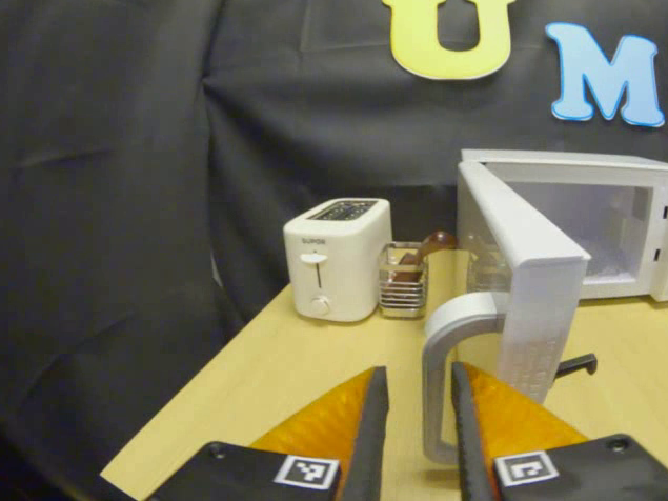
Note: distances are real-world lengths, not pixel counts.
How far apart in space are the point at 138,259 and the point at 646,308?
1025 mm

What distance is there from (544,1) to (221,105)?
95.4 centimetres

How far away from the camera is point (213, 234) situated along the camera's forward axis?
945 millimetres

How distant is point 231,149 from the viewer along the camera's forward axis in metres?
0.861

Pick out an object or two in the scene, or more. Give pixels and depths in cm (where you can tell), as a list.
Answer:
- clear holder [405,279]
- white microwave [665,221]: 33.7 cm
- white toaster [336,258]: 49.7 cm

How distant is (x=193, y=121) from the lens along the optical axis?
77.9 centimetres

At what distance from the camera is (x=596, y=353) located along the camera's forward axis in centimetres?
34.1

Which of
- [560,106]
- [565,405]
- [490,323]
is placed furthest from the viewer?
[560,106]

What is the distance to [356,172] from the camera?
2.646ft

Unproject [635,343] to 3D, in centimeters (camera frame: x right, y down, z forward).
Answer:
(42.0, 17.6, 32.5)

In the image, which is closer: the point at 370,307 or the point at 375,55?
the point at 370,307

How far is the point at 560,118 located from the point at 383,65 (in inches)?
18.68

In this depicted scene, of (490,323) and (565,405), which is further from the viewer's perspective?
(565,405)

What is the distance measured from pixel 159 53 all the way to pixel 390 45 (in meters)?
0.593

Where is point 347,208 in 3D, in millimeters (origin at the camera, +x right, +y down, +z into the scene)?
(24, -86, 617)

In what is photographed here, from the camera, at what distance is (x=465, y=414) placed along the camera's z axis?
94 millimetres

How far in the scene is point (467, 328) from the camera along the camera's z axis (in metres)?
0.138

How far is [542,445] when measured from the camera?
6.7 centimetres
